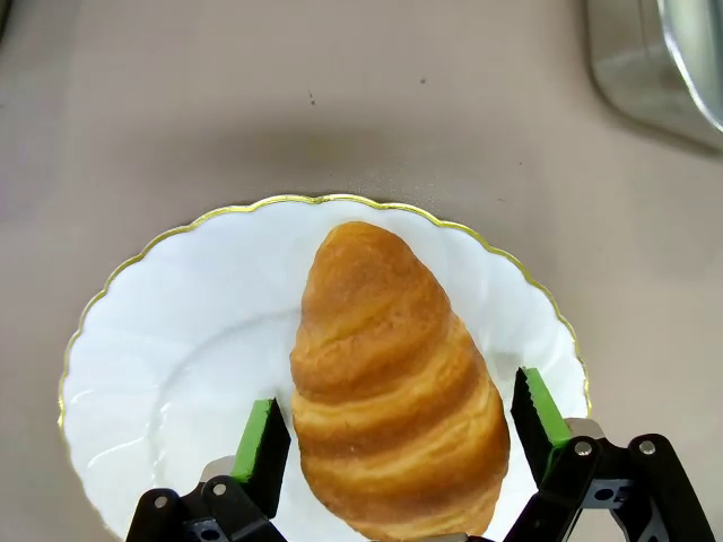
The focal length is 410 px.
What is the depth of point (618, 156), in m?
0.138
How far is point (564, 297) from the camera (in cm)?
15.1
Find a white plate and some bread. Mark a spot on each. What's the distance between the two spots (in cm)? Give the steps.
White plate: at (182, 361), depth ≈ 13.1 cm
Bread: at (390, 384), depth ≈ 10.4 cm
Offset across the image ≈ 7.0 cm
Depth offset = 13.1 − 10.4 = 2.7 cm
Straight-line distance = √(offset across the image² + depth offset²) = √(7.0² + 2.7²) = 7.5 cm
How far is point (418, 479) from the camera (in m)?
0.103
